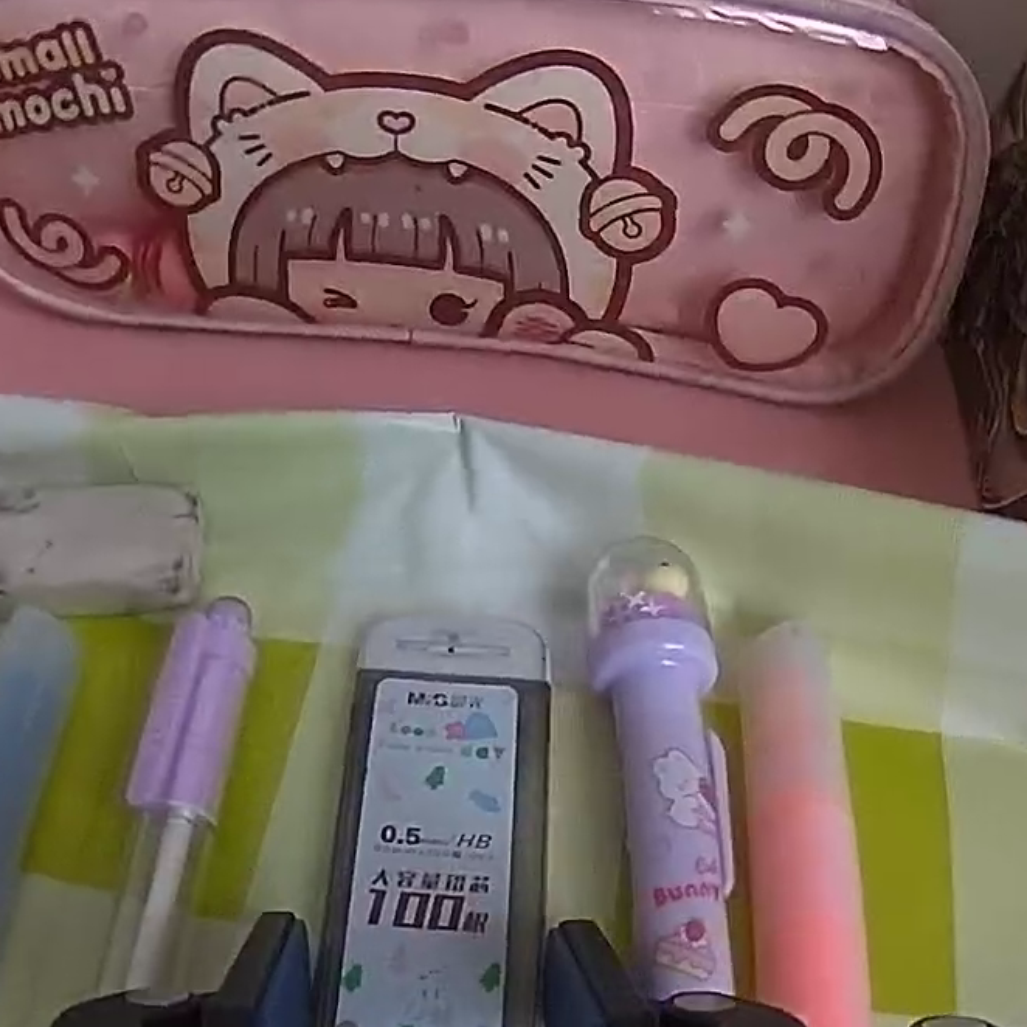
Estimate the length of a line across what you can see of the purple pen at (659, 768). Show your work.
True size ≈ 1.7 cm
Opposite edges: (620, 775), (723, 758)
Size in the image = sqrt((723 - 620)^2 + (775 - 758)^2) = 104 px
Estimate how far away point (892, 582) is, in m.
0.181
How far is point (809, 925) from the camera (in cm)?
16.0
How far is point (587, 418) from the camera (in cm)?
23.9
